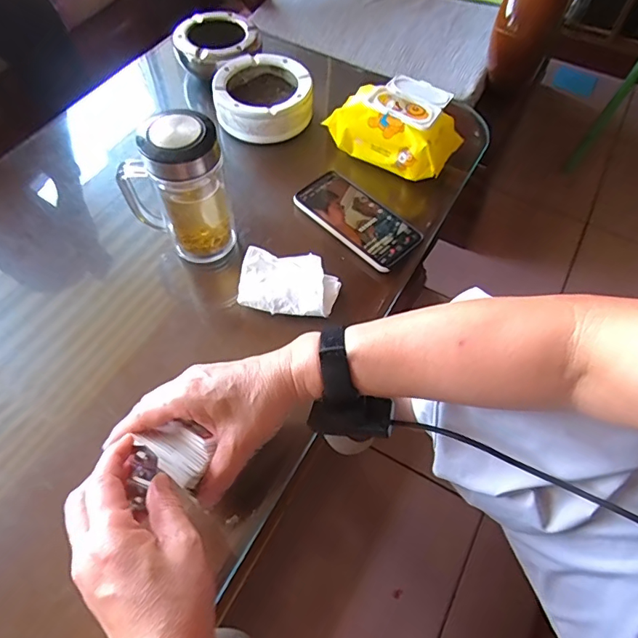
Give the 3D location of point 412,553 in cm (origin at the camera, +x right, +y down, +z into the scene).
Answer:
(20.6, 51.7, 104.6)

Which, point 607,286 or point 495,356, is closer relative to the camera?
point 495,356

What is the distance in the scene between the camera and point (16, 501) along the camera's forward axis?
0.434 metres

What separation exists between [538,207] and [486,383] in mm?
1096

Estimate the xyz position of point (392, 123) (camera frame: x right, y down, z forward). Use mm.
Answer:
(94, -251, 609)

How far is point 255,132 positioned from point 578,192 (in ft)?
3.370

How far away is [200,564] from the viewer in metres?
0.290

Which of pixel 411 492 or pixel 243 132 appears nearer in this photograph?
pixel 243 132

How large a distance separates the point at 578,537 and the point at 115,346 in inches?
18.58

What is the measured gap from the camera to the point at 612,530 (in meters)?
0.371

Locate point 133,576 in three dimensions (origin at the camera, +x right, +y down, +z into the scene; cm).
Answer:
(-10.3, 14.4, 26.4)

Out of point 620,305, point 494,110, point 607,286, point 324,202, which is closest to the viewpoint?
point 620,305

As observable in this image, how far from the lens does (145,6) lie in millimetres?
1253

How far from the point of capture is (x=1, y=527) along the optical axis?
421 millimetres

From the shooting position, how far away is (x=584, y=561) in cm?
38.7

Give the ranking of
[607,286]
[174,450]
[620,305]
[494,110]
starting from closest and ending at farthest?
1. [620,305]
2. [174,450]
3. [494,110]
4. [607,286]

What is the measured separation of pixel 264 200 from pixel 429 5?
0.782 meters

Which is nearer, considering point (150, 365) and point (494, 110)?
point (150, 365)

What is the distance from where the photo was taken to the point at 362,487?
3.479ft

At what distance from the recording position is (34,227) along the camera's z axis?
1.984ft

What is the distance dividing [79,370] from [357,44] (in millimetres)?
874

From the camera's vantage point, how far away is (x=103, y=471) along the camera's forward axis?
30.4cm

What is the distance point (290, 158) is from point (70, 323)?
38.5 centimetres
